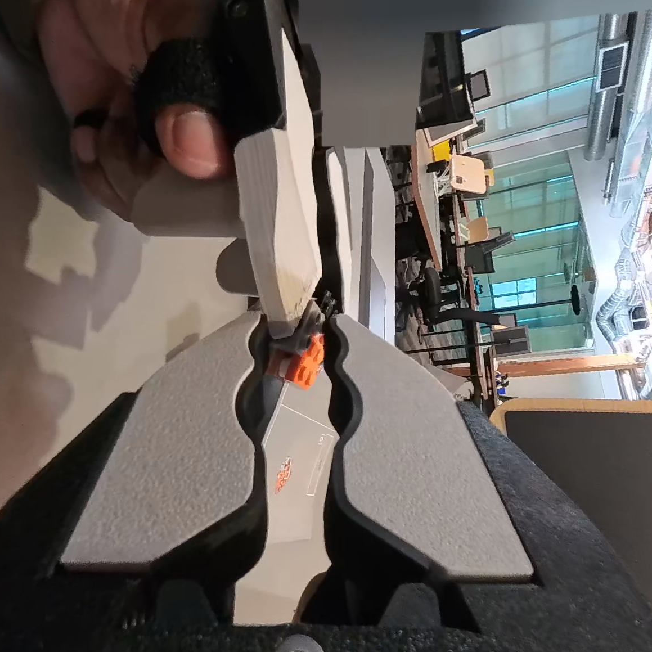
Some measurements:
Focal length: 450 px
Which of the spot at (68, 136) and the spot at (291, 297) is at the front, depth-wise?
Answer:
The spot at (291, 297)
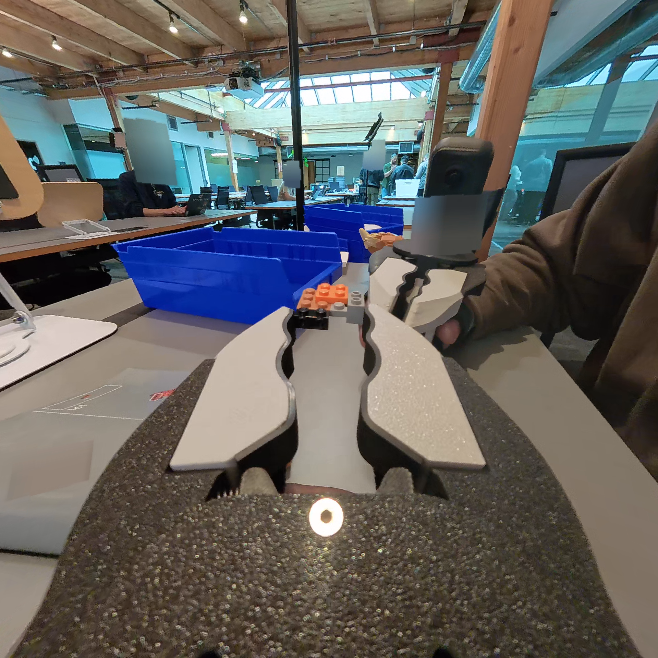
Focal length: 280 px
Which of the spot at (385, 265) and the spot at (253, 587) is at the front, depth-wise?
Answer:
The spot at (253, 587)
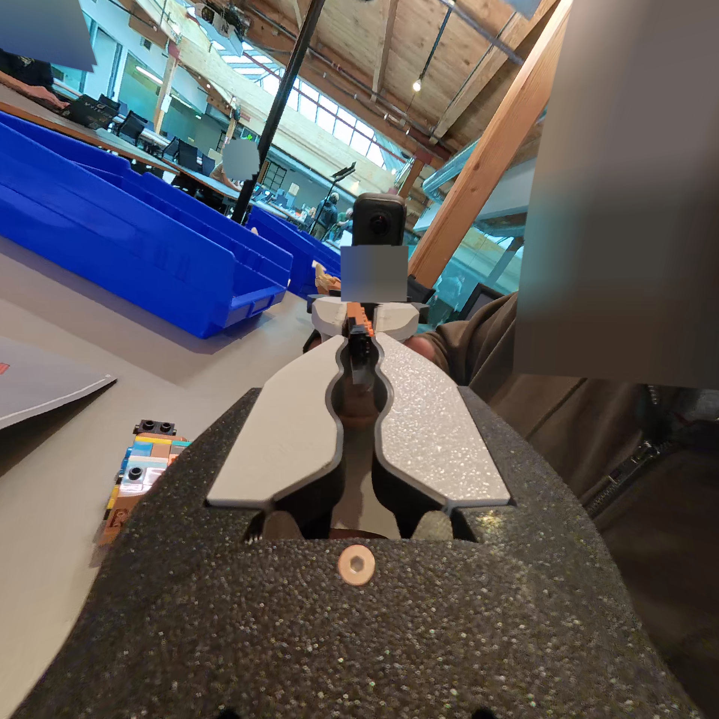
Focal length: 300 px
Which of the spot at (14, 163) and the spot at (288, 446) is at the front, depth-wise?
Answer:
The spot at (288, 446)
